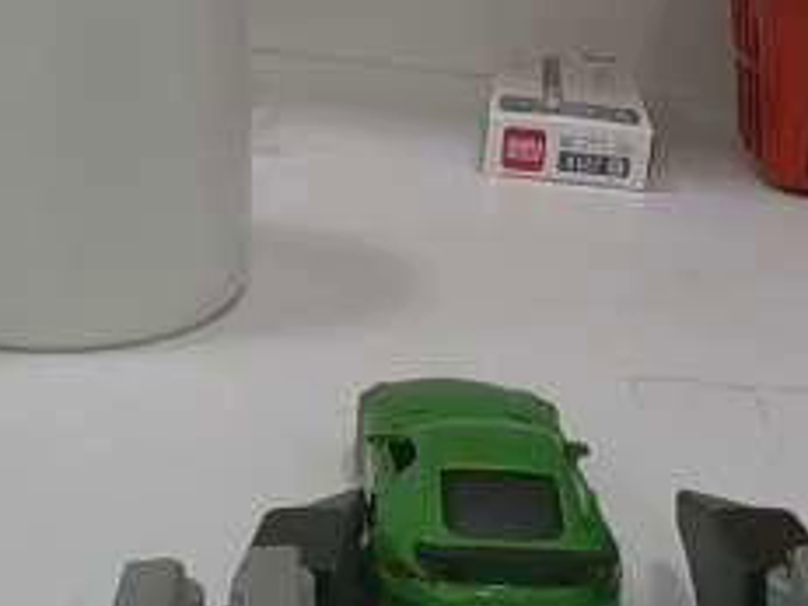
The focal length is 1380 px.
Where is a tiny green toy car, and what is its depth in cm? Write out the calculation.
Position in the image: (487, 530)
Edges: (368, 523), (595, 506)
Size in the image = √((595 - 368)² + (523 - 506)²) = 228 px
Physical size ≈ 3.4 cm
Depth = focal length · physical size / size in the image = 1380 · 3.4 / 228 = 20.6 cm
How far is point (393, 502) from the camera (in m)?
0.202
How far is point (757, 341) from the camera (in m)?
0.342
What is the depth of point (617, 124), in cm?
46.9
